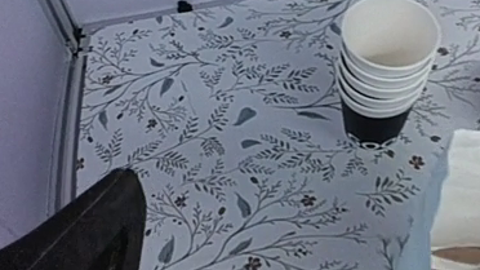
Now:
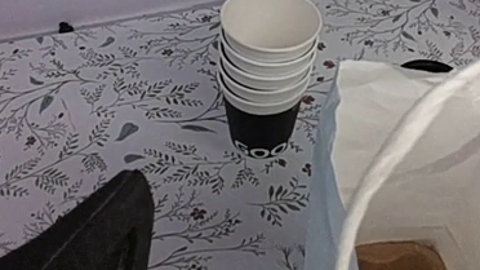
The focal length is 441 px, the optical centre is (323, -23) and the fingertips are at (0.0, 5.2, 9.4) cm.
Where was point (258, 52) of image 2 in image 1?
[377, 68]
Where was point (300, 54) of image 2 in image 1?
[415, 70]
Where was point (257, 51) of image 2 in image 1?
[375, 67]
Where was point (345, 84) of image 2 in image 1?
[457, 145]
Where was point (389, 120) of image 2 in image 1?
out of view
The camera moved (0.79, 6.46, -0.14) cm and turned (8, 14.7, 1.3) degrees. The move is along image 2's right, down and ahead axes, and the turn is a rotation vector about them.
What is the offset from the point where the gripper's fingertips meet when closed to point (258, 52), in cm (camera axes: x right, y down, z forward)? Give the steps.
Same point in image 1: (377, 68)
Lens distortion: small
Without the rotation = (377, 68) rotated by (-8, -14.7, -1.3) degrees = (266, 135)
Shift in y = 135 - 52 = 83 px
Pixels from centre = 135 - (-23) = 158 px
Depth = (focal length * move down - pixels from centre * move ahead) / shift = (441 * 6.46 - 158 * (-0.14)) / 83 = (2848.86 - (-22.12)) / 83 = 2870.98 / 83 = 34.6 cm
Right of the camera ≈ -5.2 cm
Down from the camera ≈ 6.0 cm
From the fingertips = (right, down, depth) - fingertips = (-5.2, 6.0, 34.6) - (0.0, 5.2, 9.4) = (-5.2, 0.8, 25.2) cm
Between the fingers? no
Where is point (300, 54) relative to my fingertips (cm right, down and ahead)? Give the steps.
Same point in image 1: (415, 70)
Lens distortion: small
Without the rotation = (415, 70) rotated by (-8, -14.7, -1.3) degrees = (305, 133)
Shift in y = 133 - 54 = 79 px
Pixels from centre = 133 - (-23) = 156 px
Depth = (focal length * move down - pixels from centre * move ahead) / shift = (441 * 6.46 - 156 * (-0.14)) / 79 = (2848.86 - (-21.84)) / 79 = 2870.7 / 79 = 36.3 cm
Right of the camera ≈ -2.0 cm
Down from the camera ≈ 6.5 cm
From the fingertips = (right, down, depth) - fingertips = (-2.0, 6.5, 36.3) - (0.0, 5.2, 9.4) = (-2.0, 1.3, 26.9) cm
Between the fingers? no
